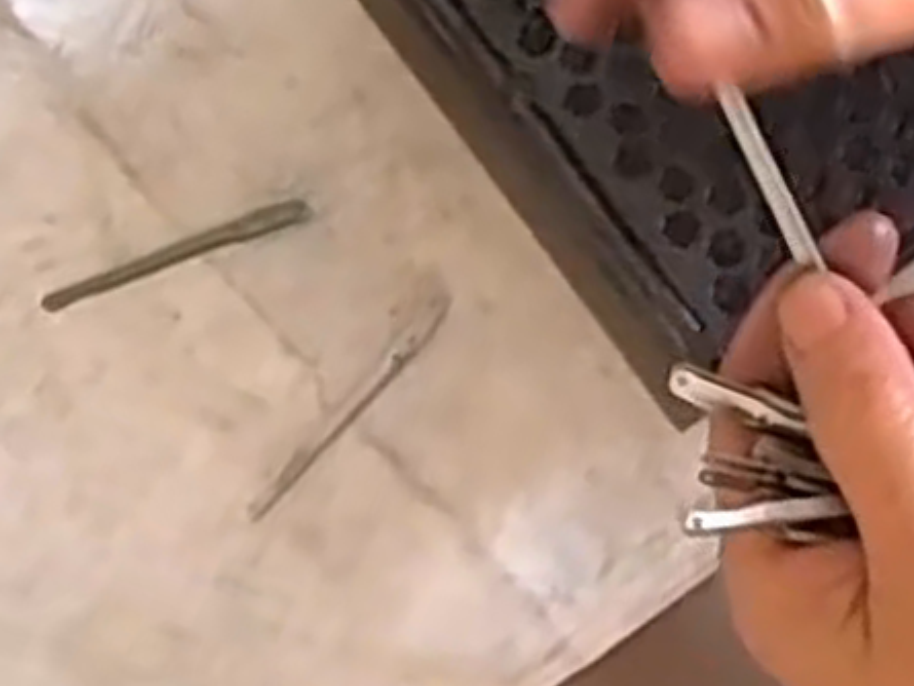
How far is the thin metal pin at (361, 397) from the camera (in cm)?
37.2
